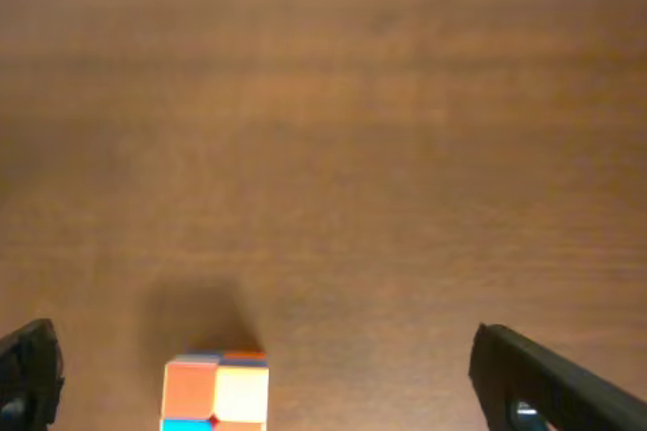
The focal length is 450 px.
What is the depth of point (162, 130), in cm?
30.0
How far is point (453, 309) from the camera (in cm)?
27.4
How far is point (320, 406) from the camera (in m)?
0.26
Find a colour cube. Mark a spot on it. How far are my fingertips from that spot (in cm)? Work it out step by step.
Where the fingertips would meet: pixel (270, 345), depth ≈ 9.5 cm
Colour cube: pixel (215, 381), depth ≈ 21.5 cm
Forward = object depth - fingertip depth = 21.5 - 9.5 = 12.0 cm
Right of the fingertips ≈ -2.7 cm
Down from the fingertips ≈ 6.2 cm
Total distance = √(forward² + right² + down²) = √(12.0² + (-2.7)² + 6.2²) = 13.8 cm
